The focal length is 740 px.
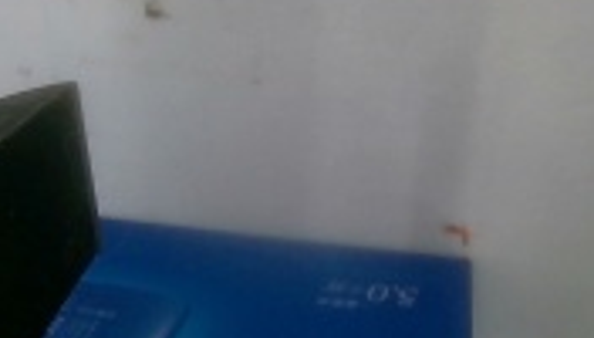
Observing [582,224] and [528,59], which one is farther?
[582,224]

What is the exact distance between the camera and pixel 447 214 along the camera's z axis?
26.9 cm

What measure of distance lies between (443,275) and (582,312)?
0.193 feet

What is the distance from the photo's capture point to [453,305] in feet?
0.818

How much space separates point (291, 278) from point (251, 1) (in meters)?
0.097

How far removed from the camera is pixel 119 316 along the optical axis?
0.807 ft

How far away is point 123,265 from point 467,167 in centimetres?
12.6

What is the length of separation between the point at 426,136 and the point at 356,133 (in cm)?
2.5

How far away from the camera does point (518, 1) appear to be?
0.753 feet

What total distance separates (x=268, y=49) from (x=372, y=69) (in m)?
0.037

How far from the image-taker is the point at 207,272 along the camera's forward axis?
10.55 inches

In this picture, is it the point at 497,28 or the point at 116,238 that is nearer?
the point at 497,28

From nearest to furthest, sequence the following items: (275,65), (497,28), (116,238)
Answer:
(497,28) → (275,65) → (116,238)

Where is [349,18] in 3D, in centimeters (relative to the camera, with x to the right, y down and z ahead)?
(1.8, -5.1, 24.4)

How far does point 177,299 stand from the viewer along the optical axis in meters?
0.254

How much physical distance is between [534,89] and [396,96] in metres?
0.048

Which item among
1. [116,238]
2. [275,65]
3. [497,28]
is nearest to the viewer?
[497,28]

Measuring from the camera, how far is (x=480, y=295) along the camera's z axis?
281 mm

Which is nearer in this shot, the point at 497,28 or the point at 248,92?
the point at 497,28

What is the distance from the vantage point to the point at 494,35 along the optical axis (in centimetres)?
23.6

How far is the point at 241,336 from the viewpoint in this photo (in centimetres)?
23.8

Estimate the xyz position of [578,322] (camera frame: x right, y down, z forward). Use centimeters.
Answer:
(10.8, 5.9, 27.8)

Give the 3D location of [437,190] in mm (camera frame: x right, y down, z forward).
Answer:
(51, 8, 265)
